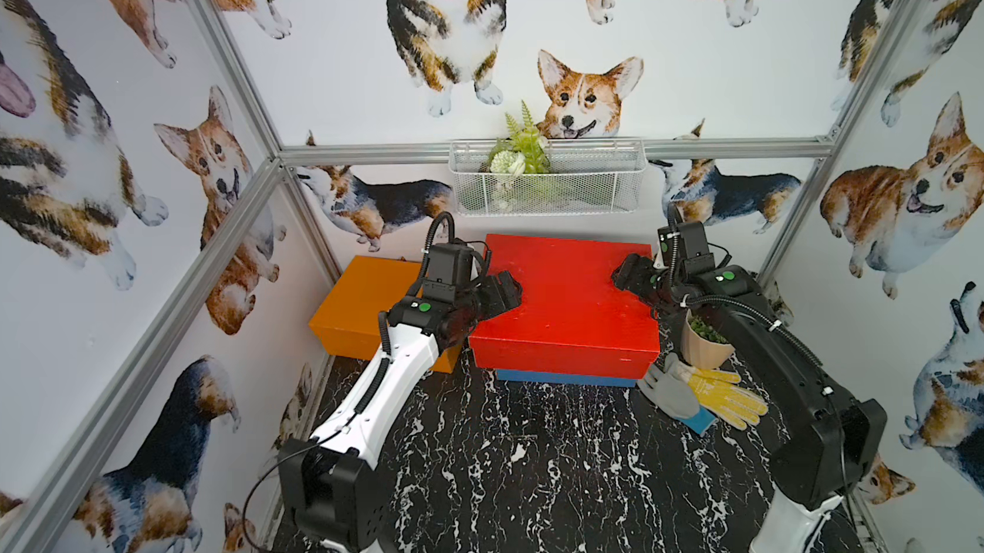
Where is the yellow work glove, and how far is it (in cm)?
(712, 390), 101.9 cm
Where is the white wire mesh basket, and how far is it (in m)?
(602, 176), 0.857 m
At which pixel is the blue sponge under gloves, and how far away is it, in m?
(703, 420), 0.974 m
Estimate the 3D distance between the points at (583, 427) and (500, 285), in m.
0.407
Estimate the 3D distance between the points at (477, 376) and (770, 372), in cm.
69.1
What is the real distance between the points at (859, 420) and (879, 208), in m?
0.590
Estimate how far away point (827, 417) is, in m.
0.476
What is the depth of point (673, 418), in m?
0.983
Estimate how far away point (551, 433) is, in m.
0.963
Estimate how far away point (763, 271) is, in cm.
123.0
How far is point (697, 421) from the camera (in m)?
0.971
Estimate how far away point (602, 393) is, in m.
1.030
